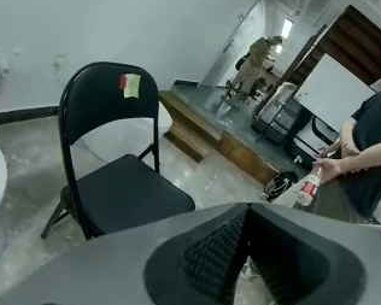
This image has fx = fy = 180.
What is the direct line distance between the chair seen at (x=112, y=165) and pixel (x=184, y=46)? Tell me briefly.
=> Best guess: 178 centimeters.
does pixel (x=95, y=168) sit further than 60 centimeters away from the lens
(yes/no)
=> yes
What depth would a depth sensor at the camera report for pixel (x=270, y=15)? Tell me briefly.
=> That's 324 centimeters.
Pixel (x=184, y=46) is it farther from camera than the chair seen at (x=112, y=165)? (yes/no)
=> yes
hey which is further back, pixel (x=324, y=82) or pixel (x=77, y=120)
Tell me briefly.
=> Pixel (x=324, y=82) is more distant.
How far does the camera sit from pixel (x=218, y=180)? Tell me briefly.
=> Close to 186 centimeters.
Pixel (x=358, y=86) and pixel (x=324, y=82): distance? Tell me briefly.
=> Close to 55 centimeters.
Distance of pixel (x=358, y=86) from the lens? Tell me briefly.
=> About 178 centimeters.
